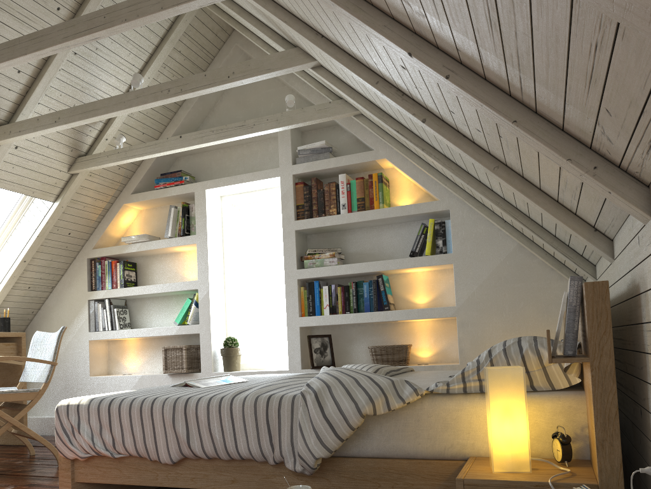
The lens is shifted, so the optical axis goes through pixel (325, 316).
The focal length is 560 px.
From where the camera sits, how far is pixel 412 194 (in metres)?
3.69

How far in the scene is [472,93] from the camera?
111 cm

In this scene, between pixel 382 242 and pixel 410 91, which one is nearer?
pixel 410 91

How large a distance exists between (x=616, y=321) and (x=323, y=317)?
2.24 meters

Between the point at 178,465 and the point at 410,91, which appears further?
the point at 178,465

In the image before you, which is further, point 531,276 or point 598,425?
point 531,276

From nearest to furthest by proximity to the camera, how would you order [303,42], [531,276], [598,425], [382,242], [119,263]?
[598,425], [303,42], [531,276], [382,242], [119,263]

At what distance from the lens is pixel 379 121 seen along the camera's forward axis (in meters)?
2.48

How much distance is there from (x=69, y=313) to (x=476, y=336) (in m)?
3.18

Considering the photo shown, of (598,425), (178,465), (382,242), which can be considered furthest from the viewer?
(382,242)

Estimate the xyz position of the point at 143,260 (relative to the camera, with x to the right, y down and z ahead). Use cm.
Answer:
(-146, -46, 449)

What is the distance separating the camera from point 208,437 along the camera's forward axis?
180 centimetres

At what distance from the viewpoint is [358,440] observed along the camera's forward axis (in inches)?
65.7

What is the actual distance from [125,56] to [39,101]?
24.2 inches

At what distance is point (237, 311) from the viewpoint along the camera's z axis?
13.9ft

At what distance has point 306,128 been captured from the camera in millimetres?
3928

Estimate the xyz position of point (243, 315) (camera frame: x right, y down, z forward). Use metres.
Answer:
(-0.62, -0.01, 4.26)

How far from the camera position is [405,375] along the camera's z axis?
2.62 meters

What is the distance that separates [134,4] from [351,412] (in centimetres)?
177

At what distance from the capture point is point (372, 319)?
11.7 feet

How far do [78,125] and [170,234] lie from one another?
1.17 meters

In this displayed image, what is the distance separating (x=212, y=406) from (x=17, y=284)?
3.19 m

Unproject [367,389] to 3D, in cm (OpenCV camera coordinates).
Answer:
(12, 21, 162)
